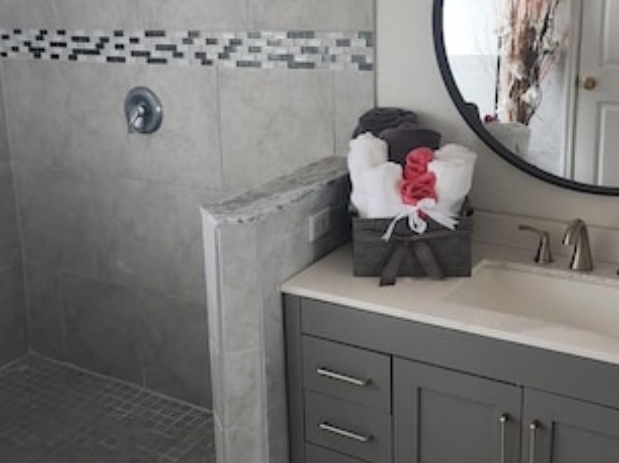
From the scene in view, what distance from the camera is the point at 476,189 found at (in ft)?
8.20

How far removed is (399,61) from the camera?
2528mm

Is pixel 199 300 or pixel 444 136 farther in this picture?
pixel 199 300

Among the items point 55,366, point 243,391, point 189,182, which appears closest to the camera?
point 243,391

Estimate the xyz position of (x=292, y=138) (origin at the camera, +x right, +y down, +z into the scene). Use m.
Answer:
(-0.06, -0.30, 2.78)

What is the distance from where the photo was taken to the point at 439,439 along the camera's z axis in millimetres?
2106

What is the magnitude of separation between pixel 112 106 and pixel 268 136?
0.70 metres

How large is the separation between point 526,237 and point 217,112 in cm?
110

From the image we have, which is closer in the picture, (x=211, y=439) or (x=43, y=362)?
(x=211, y=439)

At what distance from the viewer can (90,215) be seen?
333cm

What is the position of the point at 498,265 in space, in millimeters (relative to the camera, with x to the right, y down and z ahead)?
(496, 88, 2355)

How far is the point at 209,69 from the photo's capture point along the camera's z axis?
2.87 metres

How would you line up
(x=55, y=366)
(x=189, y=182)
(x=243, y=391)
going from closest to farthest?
(x=243, y=391) < (x=189, y=182) < (x=55, y=366)

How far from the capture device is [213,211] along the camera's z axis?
2118 mm

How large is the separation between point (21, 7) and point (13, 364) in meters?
1.50

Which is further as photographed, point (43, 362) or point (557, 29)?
point (43, 362)

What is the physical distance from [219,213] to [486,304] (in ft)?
2.29

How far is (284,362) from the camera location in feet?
7.46

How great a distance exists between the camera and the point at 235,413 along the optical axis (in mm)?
2206

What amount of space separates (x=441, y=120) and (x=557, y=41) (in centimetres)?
39

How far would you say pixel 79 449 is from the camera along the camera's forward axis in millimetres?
3030

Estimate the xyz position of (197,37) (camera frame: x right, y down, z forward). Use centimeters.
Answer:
(-38, -66, 286)

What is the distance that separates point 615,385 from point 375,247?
652 mm
